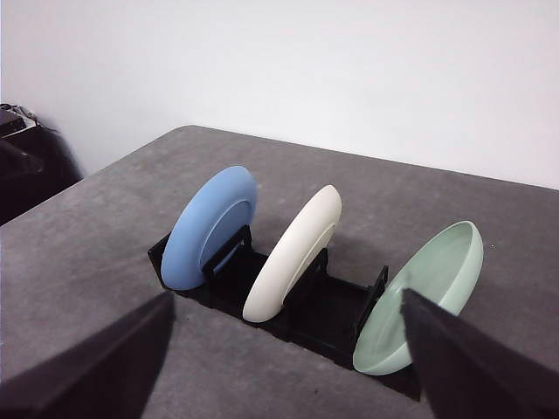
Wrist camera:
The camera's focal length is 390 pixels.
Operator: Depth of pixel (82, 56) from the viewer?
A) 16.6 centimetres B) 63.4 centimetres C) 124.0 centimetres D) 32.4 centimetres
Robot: C) 124.0 centimetres
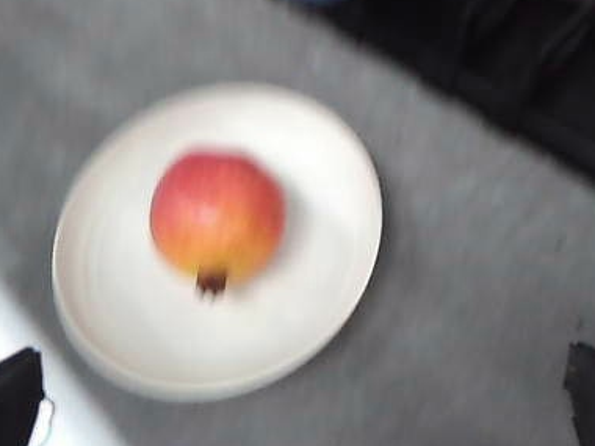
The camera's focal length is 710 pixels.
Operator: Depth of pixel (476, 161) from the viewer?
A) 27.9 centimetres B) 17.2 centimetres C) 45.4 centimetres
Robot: C) 45.4 centimetres
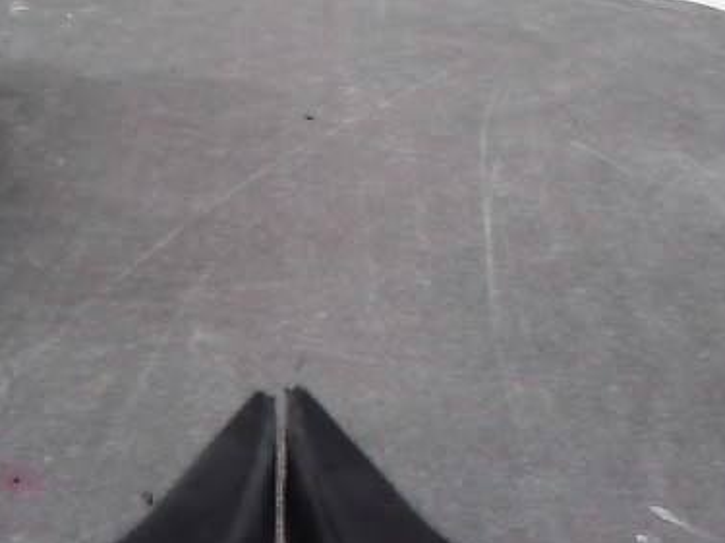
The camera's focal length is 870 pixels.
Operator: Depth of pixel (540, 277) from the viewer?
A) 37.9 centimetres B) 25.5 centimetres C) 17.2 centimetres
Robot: A) 37.9 centimetres
